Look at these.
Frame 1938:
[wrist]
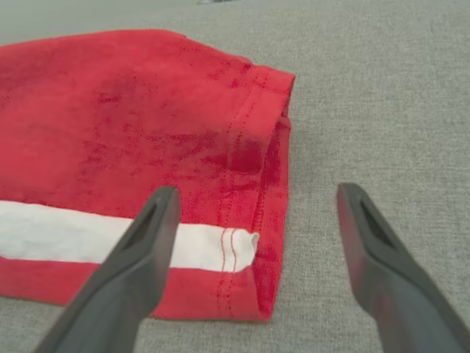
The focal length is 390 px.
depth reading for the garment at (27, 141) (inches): 7.7
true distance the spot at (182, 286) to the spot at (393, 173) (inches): 4.5
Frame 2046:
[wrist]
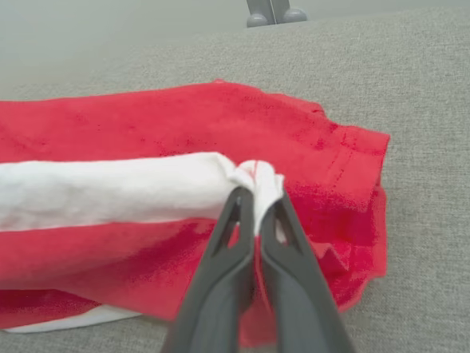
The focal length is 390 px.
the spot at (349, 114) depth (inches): 9.4
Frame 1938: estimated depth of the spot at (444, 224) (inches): 6.8
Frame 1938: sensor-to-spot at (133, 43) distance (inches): 7.0
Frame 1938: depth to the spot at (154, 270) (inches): 3.4
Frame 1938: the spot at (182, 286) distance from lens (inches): 6.6
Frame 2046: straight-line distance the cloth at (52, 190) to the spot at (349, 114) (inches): 6.9
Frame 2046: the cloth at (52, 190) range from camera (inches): 5.2
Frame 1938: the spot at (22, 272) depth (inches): 7.3
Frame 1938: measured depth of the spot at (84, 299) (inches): 2.9
